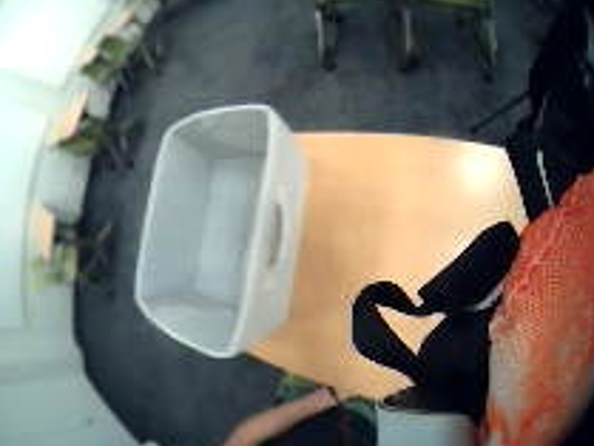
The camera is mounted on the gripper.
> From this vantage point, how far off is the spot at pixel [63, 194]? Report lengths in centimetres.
140 centimeters
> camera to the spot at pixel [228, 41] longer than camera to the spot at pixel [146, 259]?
yes
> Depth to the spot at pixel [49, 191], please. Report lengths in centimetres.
124 centimeters
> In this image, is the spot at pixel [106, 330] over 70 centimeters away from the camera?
yes
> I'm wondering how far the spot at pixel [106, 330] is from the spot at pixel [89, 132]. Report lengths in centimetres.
192 centimeters
